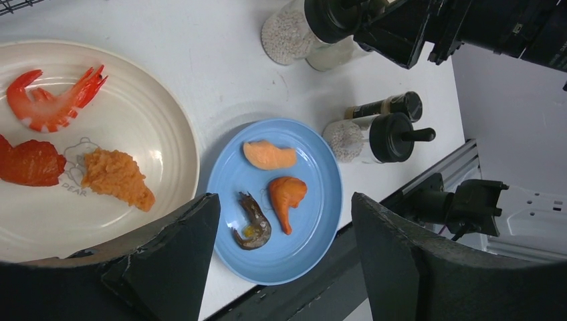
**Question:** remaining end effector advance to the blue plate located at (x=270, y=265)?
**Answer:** 5.1cm from the fingertips.

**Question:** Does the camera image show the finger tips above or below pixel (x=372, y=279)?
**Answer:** In the camera image, the finger tips are above pixel (x=372, y=279).

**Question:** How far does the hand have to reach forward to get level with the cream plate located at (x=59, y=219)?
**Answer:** Roughly 3.7cm ahead of the tips.

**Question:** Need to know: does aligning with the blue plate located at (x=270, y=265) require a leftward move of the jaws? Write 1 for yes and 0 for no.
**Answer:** 1

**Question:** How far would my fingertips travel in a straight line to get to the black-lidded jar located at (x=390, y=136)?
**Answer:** Around 23.7cm to the black-lidded jar located at (x=390, y=136).

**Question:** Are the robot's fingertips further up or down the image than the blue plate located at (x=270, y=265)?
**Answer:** In the image, the robot's fingertips appear further up.

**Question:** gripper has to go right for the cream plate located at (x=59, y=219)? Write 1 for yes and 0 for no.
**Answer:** 0

